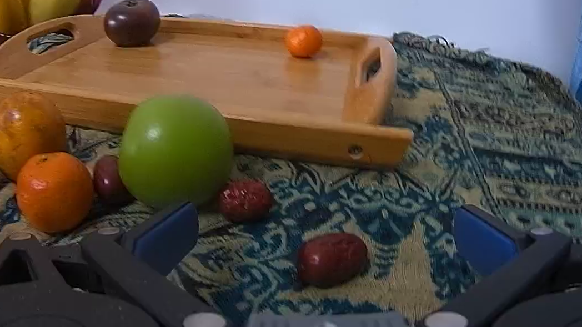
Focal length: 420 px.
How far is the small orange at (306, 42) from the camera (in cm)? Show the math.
True span: about 3.7 cm
Edge pixels: (285, 42), (322, 42)
Apparent span = 322 - 285 = 37 px
Distance from the camera = focal length * true span / apparent span = 420 * 3.7 / 37 = 42.0 cm
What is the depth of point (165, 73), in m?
0.342
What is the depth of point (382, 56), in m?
0.336
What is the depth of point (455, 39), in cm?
66.1
